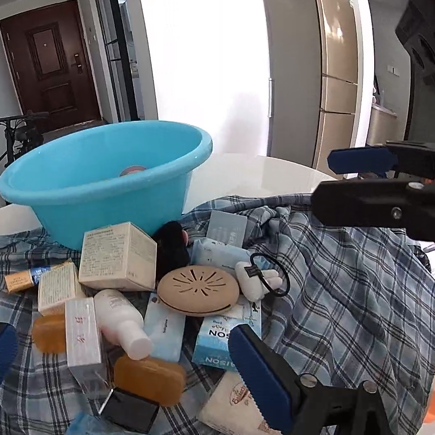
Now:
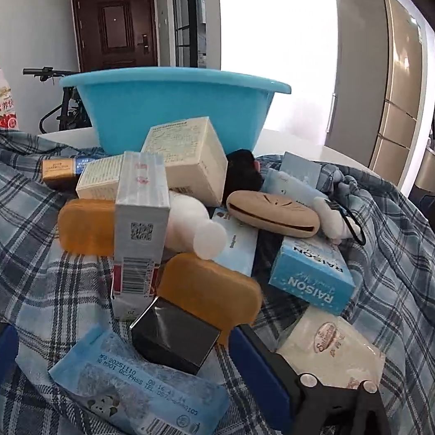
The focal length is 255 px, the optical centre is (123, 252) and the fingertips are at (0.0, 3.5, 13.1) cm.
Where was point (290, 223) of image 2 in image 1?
[207, 310]
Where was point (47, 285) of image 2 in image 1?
[38, 382]
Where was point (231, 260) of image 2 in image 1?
[164, 345]
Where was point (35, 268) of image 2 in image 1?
[25, 369]
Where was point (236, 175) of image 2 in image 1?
[165, 258]
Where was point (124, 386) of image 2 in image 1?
out of view
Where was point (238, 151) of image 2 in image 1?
[167, 225]
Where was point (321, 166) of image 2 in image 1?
[247, 214]
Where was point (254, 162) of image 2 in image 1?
[182, 234]
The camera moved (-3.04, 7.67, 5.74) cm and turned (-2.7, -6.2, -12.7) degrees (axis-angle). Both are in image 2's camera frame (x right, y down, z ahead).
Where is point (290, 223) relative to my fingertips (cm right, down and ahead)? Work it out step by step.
In image 1: (207, 310)
Lens distortion: too large to triangulate
Estimated depth ~ 14.4 cm
Right of the camera ~ 11.3 cm
Down from the camera ~ -1.9 cm
From the fingertips = (right, down, depth) - fingertips = (11.3, -1.9, 14.4) - (0.0, 3.5, 13.1) = (11.3, -5.4, 1.3) cm
Between the fingers? no
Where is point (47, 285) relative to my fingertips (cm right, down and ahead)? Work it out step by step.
In image 1: (38, 382)
Lens distortion: too large to triangulate
Estimated depth ~ 17.8 cm
Right of the camera ~ -5.5 cm
Down from the camera ~ 2.4 cm
From the fingertips = (right, down, depth) - fingertips = (-5.5, 2.4, 17.8) - (0.0, 3.5, 13.1) = (-5.5, -1.1, 4.7) cm
Between the fingers? no
